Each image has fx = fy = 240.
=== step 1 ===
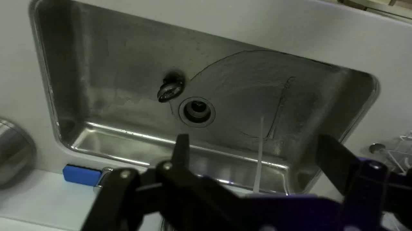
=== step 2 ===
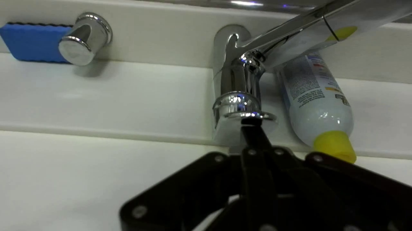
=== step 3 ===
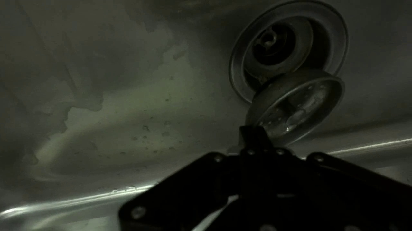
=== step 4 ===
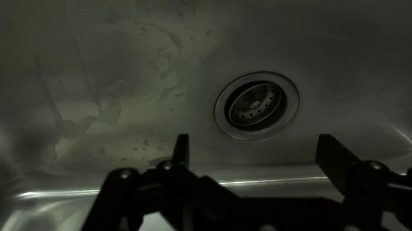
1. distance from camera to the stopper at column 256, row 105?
Close to 0.330 m.
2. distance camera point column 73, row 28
Close to 0.231 m.
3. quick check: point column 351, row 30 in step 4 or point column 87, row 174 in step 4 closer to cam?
Point column 351, row 30 in step 4 is closer to the camera.
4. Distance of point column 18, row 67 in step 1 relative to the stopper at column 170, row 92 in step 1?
Roughly 0.349 m in a straight line.
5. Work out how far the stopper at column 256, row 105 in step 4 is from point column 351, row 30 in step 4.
Looks like 0.139 m.
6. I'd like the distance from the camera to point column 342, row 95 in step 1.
Roughly 0.600 m from the viewpoint.
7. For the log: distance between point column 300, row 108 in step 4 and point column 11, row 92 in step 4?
0.352 m or so.
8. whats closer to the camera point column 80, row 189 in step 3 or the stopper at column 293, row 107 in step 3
Should be the stopper at column 293, row 107 in step 3.
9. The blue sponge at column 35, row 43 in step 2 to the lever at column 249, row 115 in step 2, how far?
Best guess: 0.342 m.
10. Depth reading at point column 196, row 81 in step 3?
Its depth is about 0.234 m.
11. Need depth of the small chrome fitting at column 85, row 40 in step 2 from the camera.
It's 0.310 m away.
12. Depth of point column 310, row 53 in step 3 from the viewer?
0.239 m.
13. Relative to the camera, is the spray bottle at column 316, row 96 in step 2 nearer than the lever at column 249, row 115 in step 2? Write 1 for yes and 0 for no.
0
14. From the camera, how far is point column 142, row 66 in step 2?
Looks like 0.388 m.
